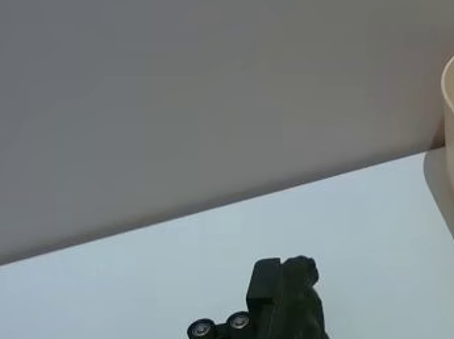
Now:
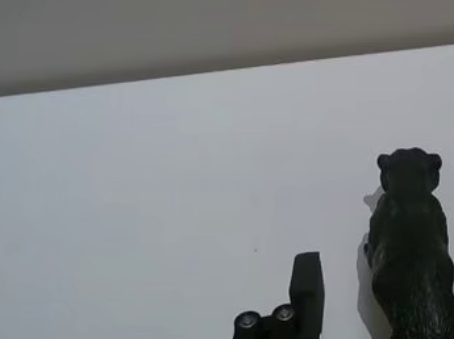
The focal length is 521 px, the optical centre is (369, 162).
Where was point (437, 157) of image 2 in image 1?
[312, 260]
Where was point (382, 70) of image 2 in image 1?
[286, 202]
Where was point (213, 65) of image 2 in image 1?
[161, 216]
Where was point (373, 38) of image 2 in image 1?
[278, 179]
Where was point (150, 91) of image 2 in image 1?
[114, 243]
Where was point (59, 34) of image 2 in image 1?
[44, 213]
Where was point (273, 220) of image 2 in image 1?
hidden
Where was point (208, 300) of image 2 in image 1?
out of view
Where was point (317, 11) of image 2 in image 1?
[233, 167]
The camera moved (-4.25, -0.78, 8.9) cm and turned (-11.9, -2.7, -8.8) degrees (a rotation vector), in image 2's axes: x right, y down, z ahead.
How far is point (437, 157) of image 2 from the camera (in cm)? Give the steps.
Match in image 1: (312, 260)
Lens distortion: small
Corrected for the turn = (312, 260) rotated by (11.9, 2.7, 8.8) degrees = (332, 143)
Disparity in x = 332 - 437 = -105 px
Pixels from centre = 332 - 369 = -37 px
Depth = (focal length * move right - pixels from centre * move ahead) / disparity = (521 * (-4.25) - (-37) * 8.9) / (-105) = (-2214.25 - (-329.3)) / (-105) = -1884.95 / (-105) = 18.0 cm
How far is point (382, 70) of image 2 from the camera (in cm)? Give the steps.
Match in image 1: (286, 202)
Lens distortion: small
Corrected for the turn = (286, 202) rotated by (11.9, 2.7, 8.8) degrees = (314, 82)
Disparity in x = 314 - 382 = -68 px
Pixels from centre = 314 - 369 = -55 px
Depth = (focal length * move right - pixels from centre * move ahead) / disparity = (521 * (-4.25) - (-55) * 8.9) / (-68) = (-2214.25 - (-489.5)) / (-68) = -1724.75 / (-68) = 25.4 cm
